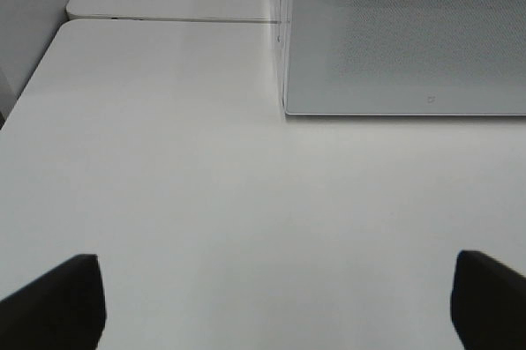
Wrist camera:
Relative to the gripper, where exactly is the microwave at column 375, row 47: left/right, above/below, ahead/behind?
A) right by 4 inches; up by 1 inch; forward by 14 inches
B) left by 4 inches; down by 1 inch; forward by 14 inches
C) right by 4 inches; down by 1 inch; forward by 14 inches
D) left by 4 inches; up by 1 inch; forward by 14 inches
A
